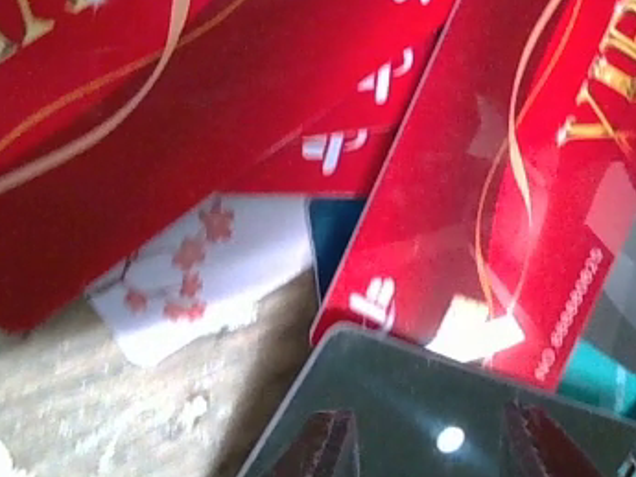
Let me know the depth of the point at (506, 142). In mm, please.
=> ~118 millimeters
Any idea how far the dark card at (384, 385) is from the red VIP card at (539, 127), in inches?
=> ~2.0 inches
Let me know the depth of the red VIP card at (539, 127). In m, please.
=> ~0.119 meters
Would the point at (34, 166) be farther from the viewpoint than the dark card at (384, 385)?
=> No
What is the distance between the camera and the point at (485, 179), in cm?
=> ~11.9 centimeters
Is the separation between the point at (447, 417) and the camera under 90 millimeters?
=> No
